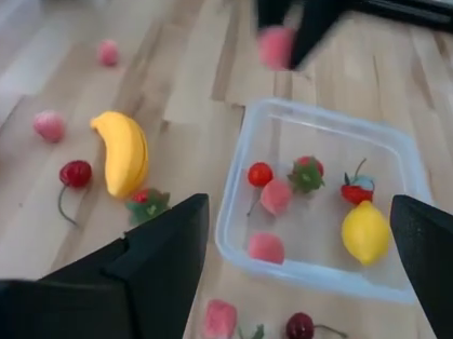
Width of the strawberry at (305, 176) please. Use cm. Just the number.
3.4

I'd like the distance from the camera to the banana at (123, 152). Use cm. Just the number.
31.4

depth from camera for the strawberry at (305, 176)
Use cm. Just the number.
33.7

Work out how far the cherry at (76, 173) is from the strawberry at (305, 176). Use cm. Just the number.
20.5

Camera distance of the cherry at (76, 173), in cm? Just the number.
30.2

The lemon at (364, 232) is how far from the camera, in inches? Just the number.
12.0

